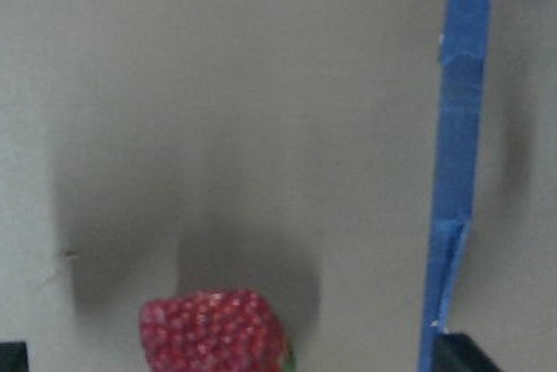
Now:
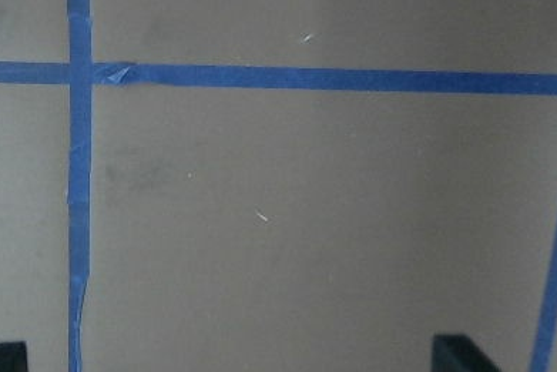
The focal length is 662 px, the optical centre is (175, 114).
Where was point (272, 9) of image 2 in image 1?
out of view
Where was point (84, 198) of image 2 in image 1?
[475, 51]
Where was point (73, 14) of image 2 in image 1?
out of view
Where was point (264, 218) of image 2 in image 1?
out of view
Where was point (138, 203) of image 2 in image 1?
out of view
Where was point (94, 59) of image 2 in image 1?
out of view
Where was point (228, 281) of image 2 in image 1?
out of view
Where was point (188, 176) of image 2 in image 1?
out of view
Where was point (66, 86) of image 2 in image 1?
out of view
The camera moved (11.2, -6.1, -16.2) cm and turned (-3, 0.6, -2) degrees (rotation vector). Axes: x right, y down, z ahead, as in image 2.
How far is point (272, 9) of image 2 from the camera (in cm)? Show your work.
Match in image 1: out of view, so can't triangulate
Estimated depth ~ 29.4 cm
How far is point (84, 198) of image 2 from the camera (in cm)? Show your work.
Match in image 1: (475, 51)
Lens distortion: small
Corrected for the turn = (475, 51) rotated by (3, -0.6, 2) degrees = (471, 27)
Shift in x = 471 - 84 = 387 px
Pixels from centre = 471 - 175 = 296 px
Depth = (focal length * move right - pixels from centre * move ahead) / shift = (662 * 11.2 - 296 * (-16.2)) / 387 = (7414.4 - (-4795.2)) / 387 = 12209.6 / 387 = 31.5 cm
